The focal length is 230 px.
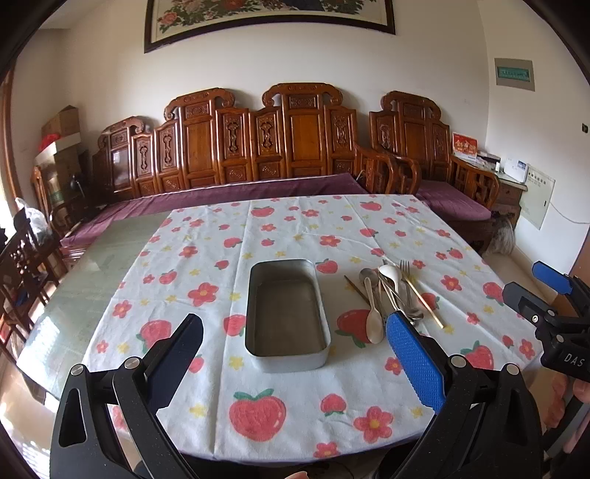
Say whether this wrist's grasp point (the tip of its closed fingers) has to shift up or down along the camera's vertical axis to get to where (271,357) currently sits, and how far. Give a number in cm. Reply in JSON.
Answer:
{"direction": "down", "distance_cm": 10.6}

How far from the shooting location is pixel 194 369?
30.6cm

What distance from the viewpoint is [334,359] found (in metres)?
0.32

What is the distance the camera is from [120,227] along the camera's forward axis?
2.450 ft

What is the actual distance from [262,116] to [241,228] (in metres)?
1.00

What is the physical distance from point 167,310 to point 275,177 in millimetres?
1190

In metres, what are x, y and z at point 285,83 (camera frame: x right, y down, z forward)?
(-0.056, -1.098, 1.188)

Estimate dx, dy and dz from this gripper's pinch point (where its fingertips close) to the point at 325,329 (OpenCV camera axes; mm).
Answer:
(47, 86, 199)

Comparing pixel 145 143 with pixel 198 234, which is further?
pixel 145 143

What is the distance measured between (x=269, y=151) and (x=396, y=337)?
4.740ft

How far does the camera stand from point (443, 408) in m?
0.04

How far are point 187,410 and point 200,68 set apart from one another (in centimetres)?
176.2

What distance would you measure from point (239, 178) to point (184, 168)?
0.40m

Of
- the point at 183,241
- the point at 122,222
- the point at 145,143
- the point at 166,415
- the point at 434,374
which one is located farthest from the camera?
the point at 145,143

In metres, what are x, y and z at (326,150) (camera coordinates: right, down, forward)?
(0.210, -0.651, 1.362)

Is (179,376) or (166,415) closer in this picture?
(179,376)

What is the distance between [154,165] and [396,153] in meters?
1.72

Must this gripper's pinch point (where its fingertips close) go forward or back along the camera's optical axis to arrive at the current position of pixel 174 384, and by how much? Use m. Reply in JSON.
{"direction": "back", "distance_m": 0.056}

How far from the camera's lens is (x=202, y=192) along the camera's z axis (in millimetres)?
1291

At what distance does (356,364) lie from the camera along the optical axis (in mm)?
312

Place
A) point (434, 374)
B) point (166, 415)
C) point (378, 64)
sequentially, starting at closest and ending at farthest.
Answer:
point (434, 374) → point (166, 415) → point (378, 64)

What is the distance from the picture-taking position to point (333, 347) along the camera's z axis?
1.127 feet

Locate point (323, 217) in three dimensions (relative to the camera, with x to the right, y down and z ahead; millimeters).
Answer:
(92, -106, 712)

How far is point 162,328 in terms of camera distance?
1.211 ft

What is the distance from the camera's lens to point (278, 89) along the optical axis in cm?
118.4

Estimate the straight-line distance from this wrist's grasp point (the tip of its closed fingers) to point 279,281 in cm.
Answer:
34.2
